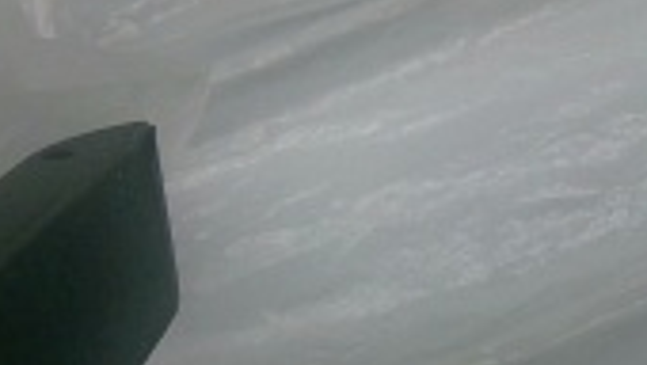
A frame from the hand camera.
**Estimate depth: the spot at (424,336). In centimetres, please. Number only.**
13.3

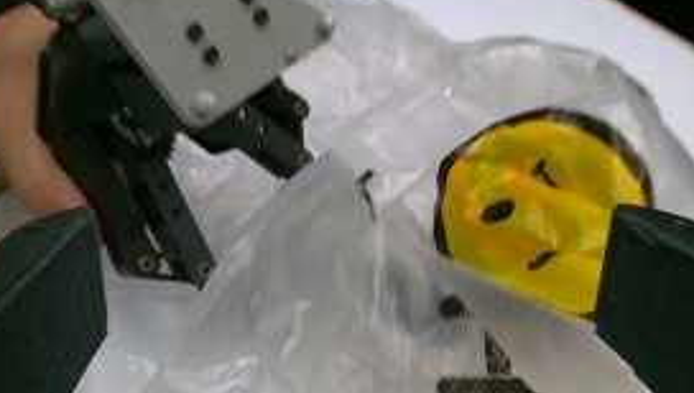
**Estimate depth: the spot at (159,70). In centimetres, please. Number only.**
13.7

